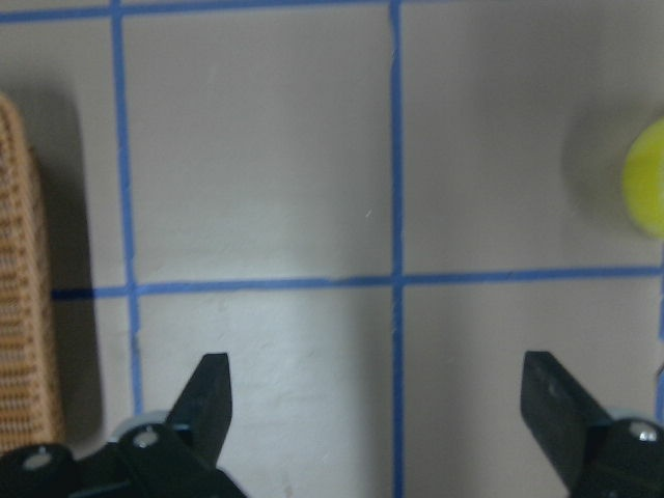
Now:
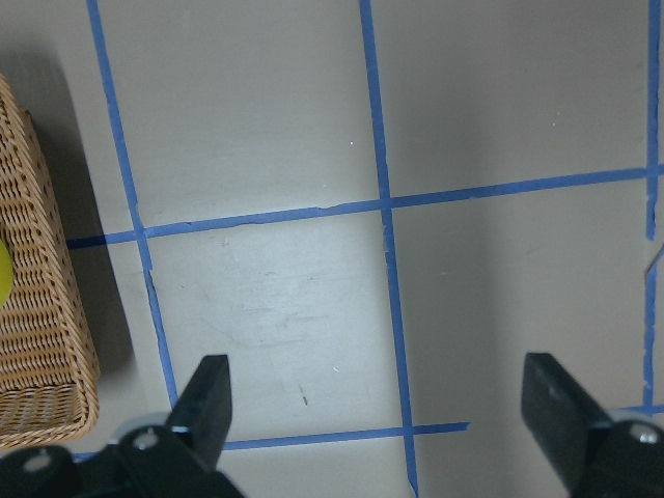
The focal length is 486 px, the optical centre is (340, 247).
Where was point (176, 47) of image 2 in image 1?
[199, 104]
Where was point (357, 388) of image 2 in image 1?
[349, 481]
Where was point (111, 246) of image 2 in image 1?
[98, 301]
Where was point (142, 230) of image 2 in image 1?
[135, 287]
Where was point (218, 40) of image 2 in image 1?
[242, 102]
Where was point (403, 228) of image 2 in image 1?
[413, 308]
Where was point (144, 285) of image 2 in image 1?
[128, 347]
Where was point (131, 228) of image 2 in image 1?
[123, 284]
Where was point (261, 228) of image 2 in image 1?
[264, 295]
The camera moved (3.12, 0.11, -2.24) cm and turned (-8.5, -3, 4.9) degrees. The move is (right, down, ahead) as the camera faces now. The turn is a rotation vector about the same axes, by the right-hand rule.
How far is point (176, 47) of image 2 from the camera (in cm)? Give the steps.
Same point in image 1: (199, 104)
Lens distortion: small
With the camera's turn undone = (199, 104) rotated by (8.5, 3, -4.9) degrees = (204, 37)
Parallax in x = 204 - 176 = 28 px
Pixels from centre = 204 - 340 = -136 px
Depth = (focal length * move right - pixels from centre * move ahead) / parallax = (486 * 3.12 - (-136) * (-2.24)) / 28 = (1516.32 - 304.64) / 28 = 1211.68 / 28 = 43.3 cm
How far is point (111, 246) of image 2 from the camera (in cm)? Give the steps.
Same point in image 1: (98, 301)
Lens distortion: small
With the camera's turn undone = (98, 301) rotated by (8.5, 3, -4.9) degrees = (133, 247)
Parallax in x = 133 - 111 = 22 px
Pixels from centre = 133 - 340 = -207 px
Depth = (focal length * move right - pixels from centre * move ahead) / parallax = (486 * 3.12 - (-207) * (-2.24)) / 22 = (1516.32 - 463.68) / 22 = 1052.64 / 22 = 47.8 cm
